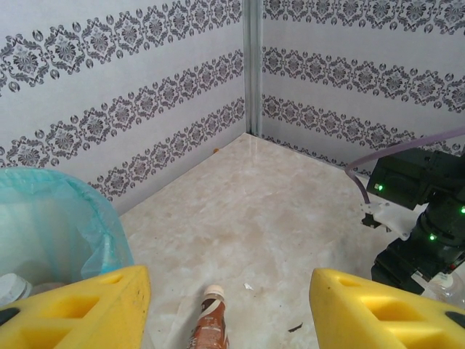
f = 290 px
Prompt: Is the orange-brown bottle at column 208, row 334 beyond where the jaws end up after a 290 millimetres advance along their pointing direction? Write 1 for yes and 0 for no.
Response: 0

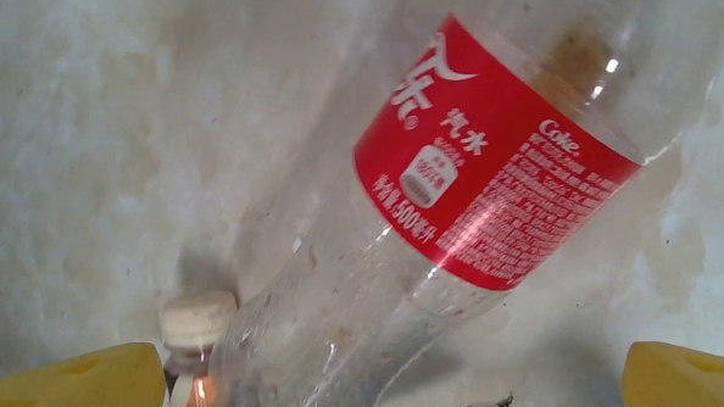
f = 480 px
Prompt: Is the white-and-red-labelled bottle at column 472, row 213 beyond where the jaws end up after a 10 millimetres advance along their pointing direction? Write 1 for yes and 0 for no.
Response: 1

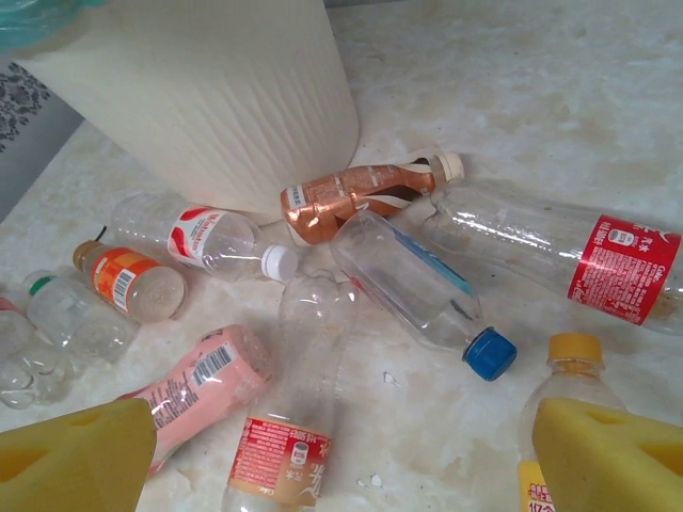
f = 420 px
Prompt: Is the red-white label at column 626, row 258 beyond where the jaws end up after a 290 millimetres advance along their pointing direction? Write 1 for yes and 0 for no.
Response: 0

